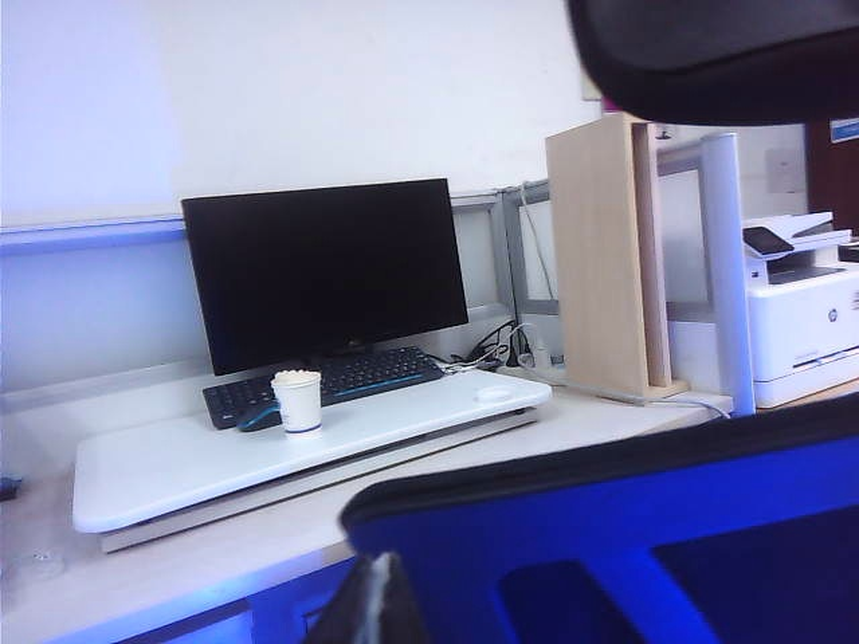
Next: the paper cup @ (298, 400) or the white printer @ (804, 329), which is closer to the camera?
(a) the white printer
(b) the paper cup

(b)

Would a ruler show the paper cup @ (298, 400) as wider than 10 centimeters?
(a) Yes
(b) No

(b)

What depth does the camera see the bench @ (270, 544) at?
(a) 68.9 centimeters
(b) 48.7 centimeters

(a)

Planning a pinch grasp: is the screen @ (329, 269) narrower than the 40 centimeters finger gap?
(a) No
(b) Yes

(b)

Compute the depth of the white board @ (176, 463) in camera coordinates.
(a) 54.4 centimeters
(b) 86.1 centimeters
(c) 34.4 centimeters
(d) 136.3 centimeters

(b)

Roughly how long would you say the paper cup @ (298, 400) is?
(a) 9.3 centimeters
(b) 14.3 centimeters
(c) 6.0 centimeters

(a)

